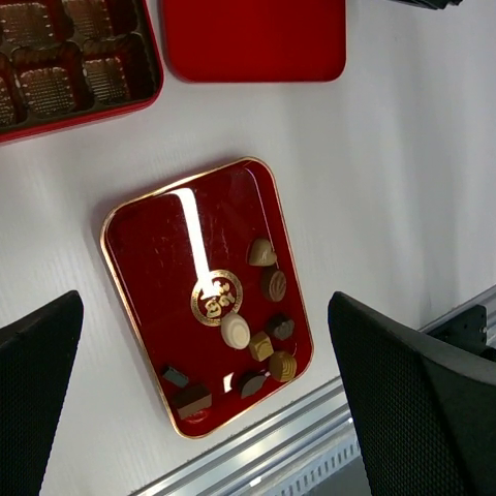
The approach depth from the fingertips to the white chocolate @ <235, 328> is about 110 millimeters.
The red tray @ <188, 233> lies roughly 216 millimeters from the fingertips.
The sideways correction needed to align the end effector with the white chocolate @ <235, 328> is 24 millimeters right.
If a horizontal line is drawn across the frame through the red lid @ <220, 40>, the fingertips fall below it.
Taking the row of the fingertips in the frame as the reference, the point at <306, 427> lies below it.
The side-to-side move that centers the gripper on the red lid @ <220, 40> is 11 millimeters right.
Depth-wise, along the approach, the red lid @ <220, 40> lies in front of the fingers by 273 millimeters.
